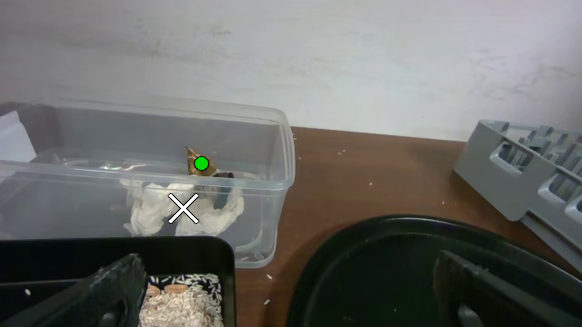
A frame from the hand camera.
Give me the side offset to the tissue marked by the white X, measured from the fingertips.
Left by 96 mm
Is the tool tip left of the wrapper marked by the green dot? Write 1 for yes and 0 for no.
0
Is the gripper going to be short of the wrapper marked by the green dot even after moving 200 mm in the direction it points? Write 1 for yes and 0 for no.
1
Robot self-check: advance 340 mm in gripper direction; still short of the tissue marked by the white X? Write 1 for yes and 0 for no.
0
